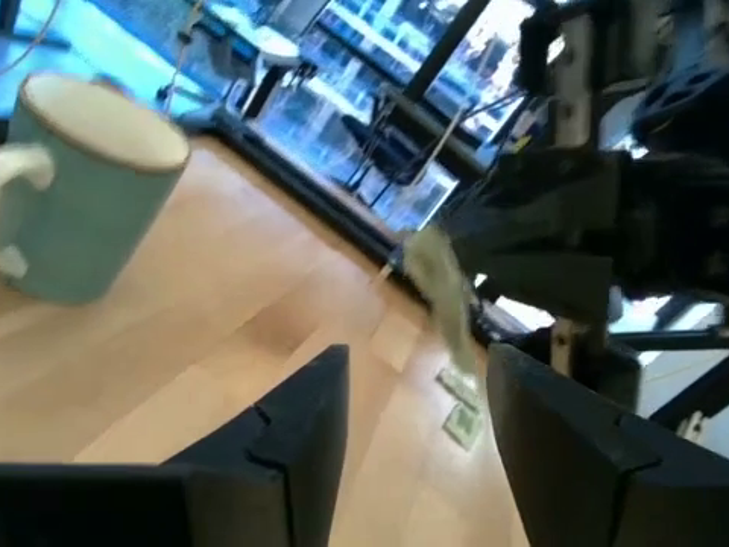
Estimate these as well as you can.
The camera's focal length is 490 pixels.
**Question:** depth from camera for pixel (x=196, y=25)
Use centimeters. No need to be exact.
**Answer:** 227 cm

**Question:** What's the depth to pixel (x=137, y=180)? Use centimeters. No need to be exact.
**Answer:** 28 cm

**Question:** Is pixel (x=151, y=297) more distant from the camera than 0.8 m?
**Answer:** no

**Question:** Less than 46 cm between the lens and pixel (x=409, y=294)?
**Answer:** no

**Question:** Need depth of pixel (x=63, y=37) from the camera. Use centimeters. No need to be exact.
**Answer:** 283 cm

